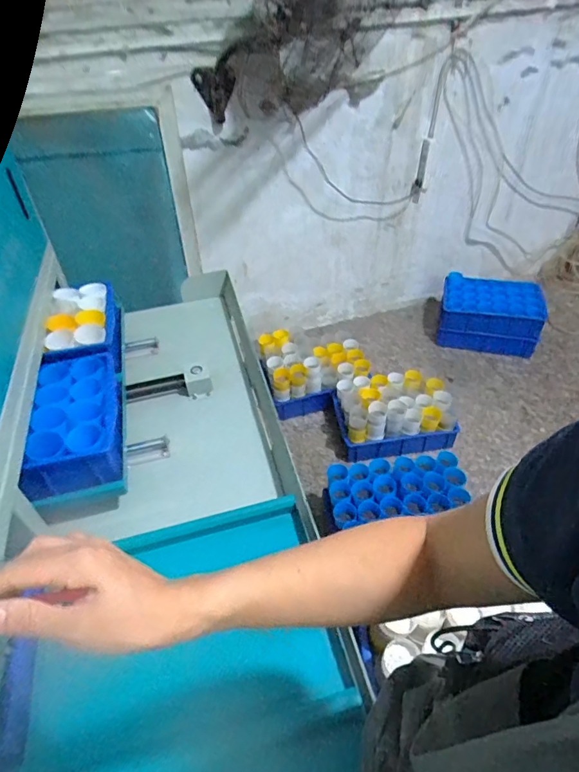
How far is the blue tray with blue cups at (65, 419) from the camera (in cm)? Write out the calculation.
Endpoints: (71, 358), (71, 495)
True size ≈ 25.6 cm
Size in pixels = 495 − 358 = 137 px
Focal length ≈ 460 px
Depth = focal length × true size / size in pixels = 460 × 25.6 / 137 = 86.0 cm
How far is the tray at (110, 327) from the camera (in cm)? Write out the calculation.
Endpoints: (109, 284), (42, 363)
True size ≈ 23.6 cm
Size in pixels = √((109 − 42)² + (363 − 284)²) = 104 px
Depth = focal length × true size / size in pixels = 460 × 23.6 / 104 = 104.4 cm
